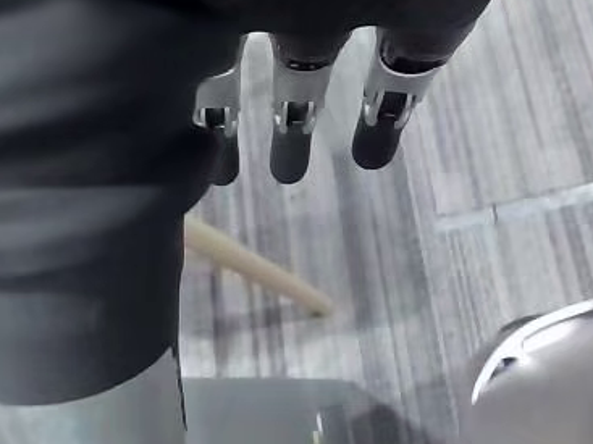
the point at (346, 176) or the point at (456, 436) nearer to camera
point at (456, 436)
